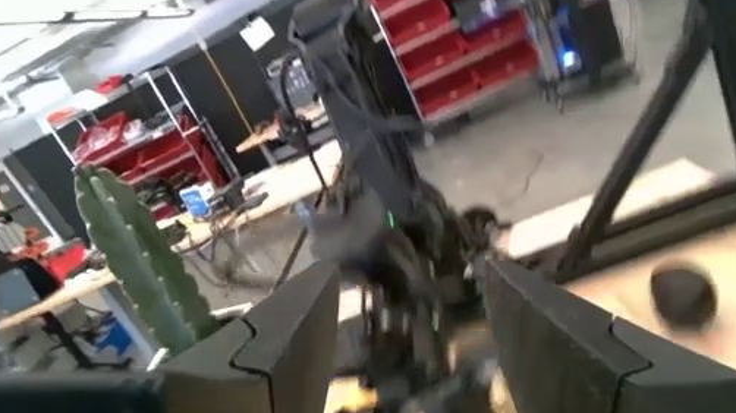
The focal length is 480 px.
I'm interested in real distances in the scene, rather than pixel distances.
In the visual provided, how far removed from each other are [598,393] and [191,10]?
5.13m

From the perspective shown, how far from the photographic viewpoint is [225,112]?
4437 millimetres

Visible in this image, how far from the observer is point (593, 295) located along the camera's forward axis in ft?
1.73

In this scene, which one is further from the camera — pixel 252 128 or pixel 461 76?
pixel 252 128

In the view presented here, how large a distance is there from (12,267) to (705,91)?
11.829 feet

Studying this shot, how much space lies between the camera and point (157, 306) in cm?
50.3

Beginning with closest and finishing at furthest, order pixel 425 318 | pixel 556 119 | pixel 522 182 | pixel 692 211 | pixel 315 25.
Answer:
pixel 425 318 → pixel 315 25 → pixel 692 211 → pixel 522 182 → pixel 556 119

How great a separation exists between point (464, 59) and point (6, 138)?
4.33 meters

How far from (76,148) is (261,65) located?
1946 mm

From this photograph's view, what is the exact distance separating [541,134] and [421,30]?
129.7 cm

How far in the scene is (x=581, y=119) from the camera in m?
3.23

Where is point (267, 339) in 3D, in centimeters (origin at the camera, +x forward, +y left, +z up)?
(6.8, 1.4, -1.9)

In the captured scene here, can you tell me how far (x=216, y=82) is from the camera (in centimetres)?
438.5

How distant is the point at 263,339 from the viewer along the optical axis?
2.67 inches

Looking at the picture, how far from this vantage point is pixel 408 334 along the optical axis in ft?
1.10

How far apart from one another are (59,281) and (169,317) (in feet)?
7.26

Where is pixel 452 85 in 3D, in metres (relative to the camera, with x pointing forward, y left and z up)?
(3.911, -0.697, 1.002)

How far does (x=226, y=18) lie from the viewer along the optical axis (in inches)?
177.53

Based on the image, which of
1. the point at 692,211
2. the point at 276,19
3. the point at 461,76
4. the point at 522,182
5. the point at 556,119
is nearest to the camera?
the point at 692,211

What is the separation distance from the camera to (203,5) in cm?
449.1

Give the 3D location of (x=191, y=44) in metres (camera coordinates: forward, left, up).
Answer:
(4.551, 1.703, 1.563)

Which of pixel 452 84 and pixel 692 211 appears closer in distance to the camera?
pixel 692 211
